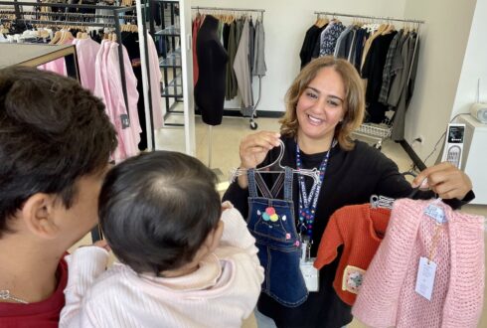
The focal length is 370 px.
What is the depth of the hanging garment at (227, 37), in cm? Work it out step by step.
Edge pixels: (227, 23), (224, 48)
Real size ≈ 31.6 cm
Size in the image = sqrt((227 - 224)^2 + (48 - 23)^2) = 25 px
Distance from the camera = focal length * real size / size in the image = 370 * 31.6 / 25 = 467.7 cm
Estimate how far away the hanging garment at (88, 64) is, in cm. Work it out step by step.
Edge pixels: (83, 38), (93, 91)
Real size ≈ 37.8 cm
Size in the image = sqrt((93 - 83)^2 + (91 - 38)^2) = 54 px
Distance from the camera = focal length * real size / size in the image = 370 * 37.8 / 54 = 259.0 cm
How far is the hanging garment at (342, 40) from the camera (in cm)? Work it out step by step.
Edge pixels: (349, 25), (341, 58)
Real size ≈ 38.9 cm
Size in the image = sqrt((349 - 341)^2 + (58 - 25)^2) = 34 px
Distance from the camera = focal length * real size / size in the image = 370 * 38.9 / 34 = 423.3 cm
